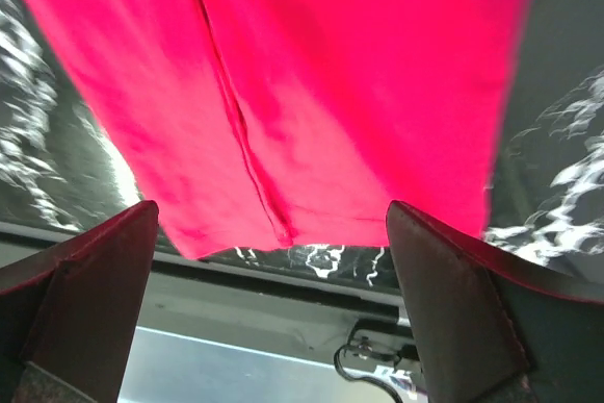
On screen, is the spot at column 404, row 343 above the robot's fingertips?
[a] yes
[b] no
[b] no
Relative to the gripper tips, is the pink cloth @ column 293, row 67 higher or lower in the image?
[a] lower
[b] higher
[b] higher
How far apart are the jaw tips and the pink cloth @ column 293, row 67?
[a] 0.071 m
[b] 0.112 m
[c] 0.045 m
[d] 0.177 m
[a] 0.071 m
